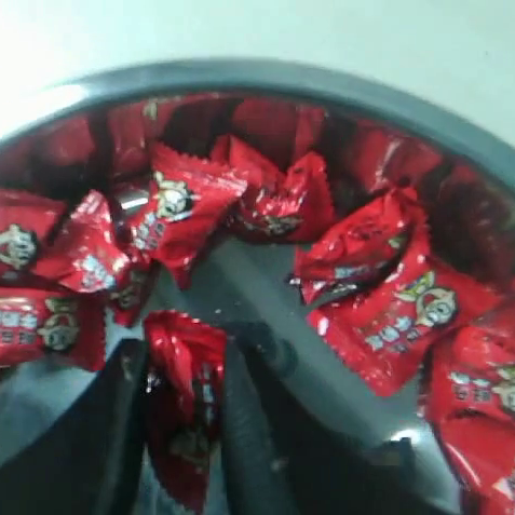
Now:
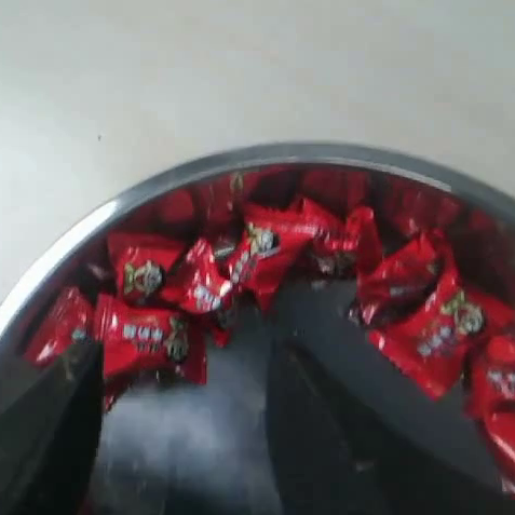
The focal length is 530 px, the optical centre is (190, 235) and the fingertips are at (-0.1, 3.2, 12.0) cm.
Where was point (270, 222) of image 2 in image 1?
[184, 174]
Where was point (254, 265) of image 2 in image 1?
[161, 230]
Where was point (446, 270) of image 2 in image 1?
[413, 243]
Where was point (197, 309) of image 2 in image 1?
[84, 287]
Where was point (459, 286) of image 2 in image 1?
[428, 266]
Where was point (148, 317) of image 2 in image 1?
[17, 299]
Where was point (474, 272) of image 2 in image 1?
[450, 241]
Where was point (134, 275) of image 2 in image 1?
out of view
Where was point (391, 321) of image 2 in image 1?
[337, 304]
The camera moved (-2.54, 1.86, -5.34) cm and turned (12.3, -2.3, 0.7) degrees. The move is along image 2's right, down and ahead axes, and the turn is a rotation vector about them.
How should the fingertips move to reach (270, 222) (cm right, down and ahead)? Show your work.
Match in image 1: (184, 174)
Lens distortion: small
With the camera's turn undone = (184, 174) rotated by (-12.3, 2.3, -0.7) degrees = (205, 288)
Parallax in y = 288 - 222 = 66 px
Pixels from centre = 288 - 235 = 53 px
Depth = (focal length * move down - pixels from centre * move ahead) / parallax = (530 * 1.86 - 53 * (-5.34)) / 66 = (985.8 - (-283.02)) / 66 = 1268.82 / 66 = 19.2 cm
Right of the camera = (x - centre x) * depth / focal length = (270 - 190) * 19.2 / 530 = 2.9 cm
Down from the camera = (y - centre y) * depth / focal length = (222 - 235) * 19.2 / 530 = -0.5 cm
Offset = (right, down, depth) - fingertips = (2.9, -0.5, 19.2) - (-0.1, 3.2, 12.0) = (3.0, -3.7, 7.2) cm
Is that point where the fingertips would close? no
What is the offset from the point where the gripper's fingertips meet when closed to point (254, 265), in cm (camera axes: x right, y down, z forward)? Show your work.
Match in image 1: (161, 230)
Lens distortion: small
With the camera's turn undone = (161, 230) rotated by (-12.3, 2.3, -0.7) degrees = (183, 346)
Parallax in y = 346 - 265 = 81 px
Pixels from centre = 346 - 235 = 111 px
Depth = (focal length * move down - pixels from centre * move ahead) / parallax = (530 * 1.86 - 111 * (-5.34)) / 81 = (985.8 - (-592.74)) / 81 = 1578.54 / 81 = 19.5 cm
Right of the camera = (x - centre x) * depth / focal length = (254 - 190) * 19.5 / 530 = 2.4 cm
Down from the camera = (y - centre y) * depth / focal length = (265 - 235) * 19.5 / 530 = 1.1 cm
Offset = (right, down, depth) - fingertips = (2.4, 1.1, 19.5) - (-0.1, 3.2, 12.0) = (2.5, -2.1, 7.5) cm
Is that point where the fingertips would close? no
